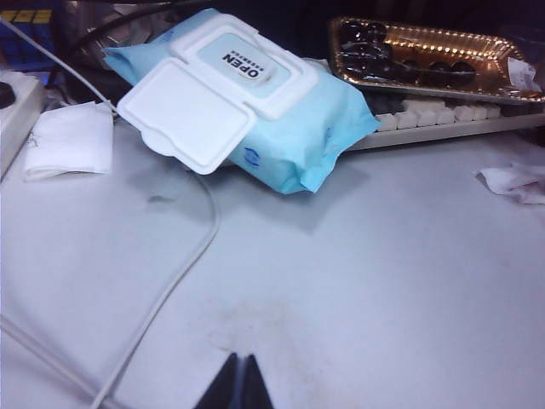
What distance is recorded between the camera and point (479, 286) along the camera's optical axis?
0.288 m

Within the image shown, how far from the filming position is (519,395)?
0.765ft

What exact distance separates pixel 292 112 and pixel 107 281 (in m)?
0.182

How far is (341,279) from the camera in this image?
28.0 cm

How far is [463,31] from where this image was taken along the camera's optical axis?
1.495 feet

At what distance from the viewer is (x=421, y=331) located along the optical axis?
0.843 feet

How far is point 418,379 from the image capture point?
23.3 cm

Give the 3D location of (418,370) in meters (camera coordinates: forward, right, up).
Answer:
(0.238, 0.085, -0.101)

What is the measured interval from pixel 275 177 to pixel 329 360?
13.8cm

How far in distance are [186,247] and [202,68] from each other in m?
0.144

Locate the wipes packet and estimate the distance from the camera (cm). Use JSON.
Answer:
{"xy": [256, 102], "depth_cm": 30.1}

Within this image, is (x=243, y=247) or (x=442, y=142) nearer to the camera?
(x=243, y=247)

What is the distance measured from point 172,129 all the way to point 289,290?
5.68 inches

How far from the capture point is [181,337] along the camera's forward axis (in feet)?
0.771

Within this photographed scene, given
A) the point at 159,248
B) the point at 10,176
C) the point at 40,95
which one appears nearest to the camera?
the point at 159,248

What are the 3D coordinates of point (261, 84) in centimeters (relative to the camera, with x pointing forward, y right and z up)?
(31.2, -1.5, 9.8)

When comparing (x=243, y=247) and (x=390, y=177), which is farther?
(x=390, y=177)

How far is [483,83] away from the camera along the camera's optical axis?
1.324 feet
